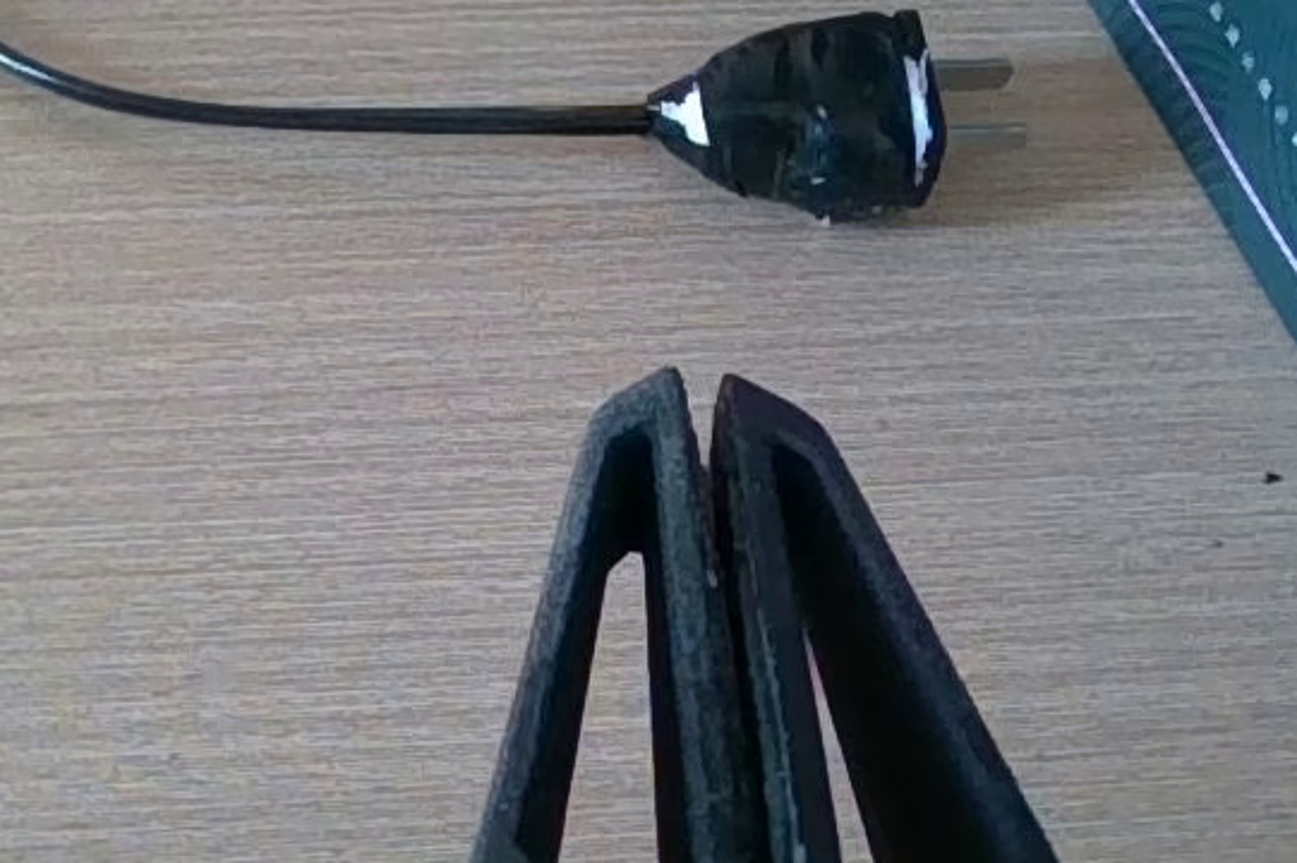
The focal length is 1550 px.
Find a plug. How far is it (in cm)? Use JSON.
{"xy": [806, 118], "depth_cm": 22.8}
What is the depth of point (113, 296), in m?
0.23
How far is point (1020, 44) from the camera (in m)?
0.26
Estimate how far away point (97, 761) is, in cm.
20.4
